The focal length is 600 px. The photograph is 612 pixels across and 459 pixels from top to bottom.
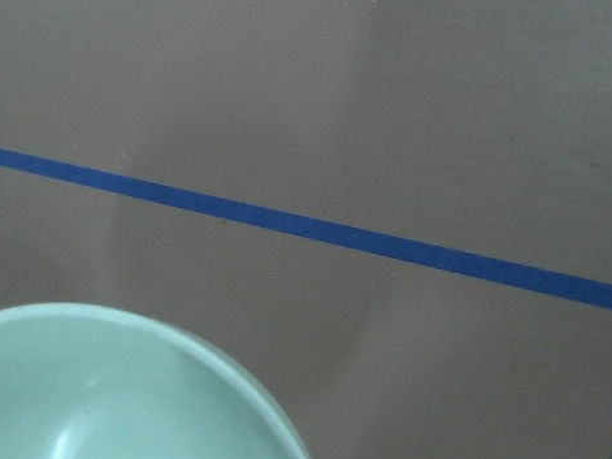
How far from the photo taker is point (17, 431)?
0.616 ft

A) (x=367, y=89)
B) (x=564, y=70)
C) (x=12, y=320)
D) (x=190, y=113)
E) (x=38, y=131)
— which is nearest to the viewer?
(x=12, y=320)

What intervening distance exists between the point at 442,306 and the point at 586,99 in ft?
0.364

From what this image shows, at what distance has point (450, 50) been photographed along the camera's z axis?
28.5 cm

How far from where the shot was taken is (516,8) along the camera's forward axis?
279 millimetres

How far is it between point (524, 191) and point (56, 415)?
211 millimetres

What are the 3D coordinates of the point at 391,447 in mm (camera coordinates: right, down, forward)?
(40, 102, 280)

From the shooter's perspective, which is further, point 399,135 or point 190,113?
point 190,113

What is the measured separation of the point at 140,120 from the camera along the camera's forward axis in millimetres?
325

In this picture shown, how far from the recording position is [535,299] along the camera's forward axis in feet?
0.886

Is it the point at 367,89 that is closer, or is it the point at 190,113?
the point at 367,89

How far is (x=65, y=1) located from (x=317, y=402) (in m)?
0.264

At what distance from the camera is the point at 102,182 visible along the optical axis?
32.8cm

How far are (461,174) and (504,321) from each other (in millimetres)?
69

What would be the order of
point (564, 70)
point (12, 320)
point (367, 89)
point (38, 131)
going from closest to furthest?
point (12, 320)
point (564, 70)
point (367, 89)
point (38, 131)

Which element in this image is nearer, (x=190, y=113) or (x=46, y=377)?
(x=46, y=377)

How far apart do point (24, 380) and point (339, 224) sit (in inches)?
6.32

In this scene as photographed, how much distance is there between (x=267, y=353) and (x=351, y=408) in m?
0.049

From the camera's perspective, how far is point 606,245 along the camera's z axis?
0.264 metres

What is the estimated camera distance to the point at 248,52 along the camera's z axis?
312 mm

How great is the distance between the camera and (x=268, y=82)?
0.308 meters

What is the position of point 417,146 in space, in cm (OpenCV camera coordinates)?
(5.3, -3.9, 28.7)

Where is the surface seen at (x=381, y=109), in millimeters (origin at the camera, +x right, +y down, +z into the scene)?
(36, -58, 292)
